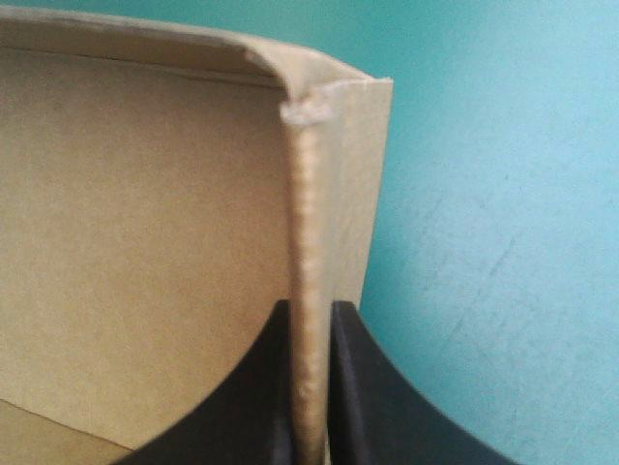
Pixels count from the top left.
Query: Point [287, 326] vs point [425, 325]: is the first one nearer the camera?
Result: Yes
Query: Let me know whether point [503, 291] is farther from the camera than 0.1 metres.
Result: Yes
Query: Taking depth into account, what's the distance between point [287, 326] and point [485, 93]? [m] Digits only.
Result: 0.258
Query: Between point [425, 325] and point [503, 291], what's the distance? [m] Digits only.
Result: 0.049
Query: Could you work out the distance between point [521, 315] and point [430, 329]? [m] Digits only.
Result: 0.050
